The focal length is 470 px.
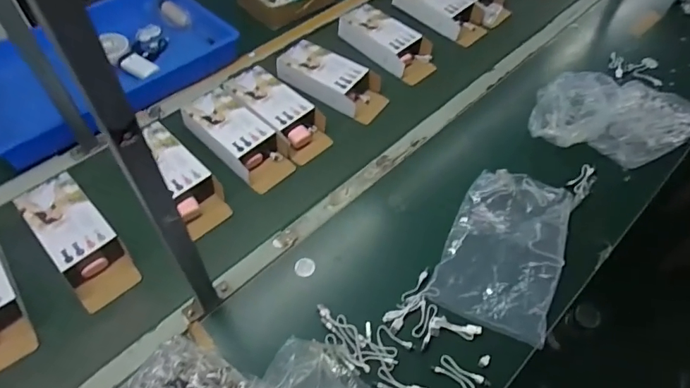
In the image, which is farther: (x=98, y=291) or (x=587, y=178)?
(x=587, y=178)

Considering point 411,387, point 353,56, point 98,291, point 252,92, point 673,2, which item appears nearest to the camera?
point 411,387

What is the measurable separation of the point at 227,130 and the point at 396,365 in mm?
524

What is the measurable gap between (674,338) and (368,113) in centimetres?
109.2

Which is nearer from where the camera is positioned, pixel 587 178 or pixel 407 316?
pixel 407 316

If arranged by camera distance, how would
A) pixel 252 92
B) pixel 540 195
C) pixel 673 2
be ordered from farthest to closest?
pixel 673 2, pixel 252 92, pixel 540 195

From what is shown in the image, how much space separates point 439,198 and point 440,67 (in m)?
0.468

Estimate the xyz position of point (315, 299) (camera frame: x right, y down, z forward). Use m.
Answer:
(-0.072, 0.255, 1.125)

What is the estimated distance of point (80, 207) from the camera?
781 millimetres

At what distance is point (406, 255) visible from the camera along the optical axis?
1345 mm

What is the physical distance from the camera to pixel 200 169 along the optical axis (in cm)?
84.7

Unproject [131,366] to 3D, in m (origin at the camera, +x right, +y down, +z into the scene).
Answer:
(-0.317, 0.256, 0.692)

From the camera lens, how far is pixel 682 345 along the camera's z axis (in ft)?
4.269

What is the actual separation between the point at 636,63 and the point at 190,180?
1.011 metres

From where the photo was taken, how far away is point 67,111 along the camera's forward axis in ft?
2.721

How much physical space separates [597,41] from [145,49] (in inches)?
48.61

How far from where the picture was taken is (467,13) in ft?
3.762

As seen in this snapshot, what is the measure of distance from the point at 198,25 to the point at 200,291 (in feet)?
2.318

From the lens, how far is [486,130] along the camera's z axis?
141.3 cm

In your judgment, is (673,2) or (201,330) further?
(673,2)

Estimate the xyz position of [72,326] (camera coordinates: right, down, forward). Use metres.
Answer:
(-0.430, 0.210, 0.735)

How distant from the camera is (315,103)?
0.966 m

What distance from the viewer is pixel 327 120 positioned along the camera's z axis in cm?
95.4
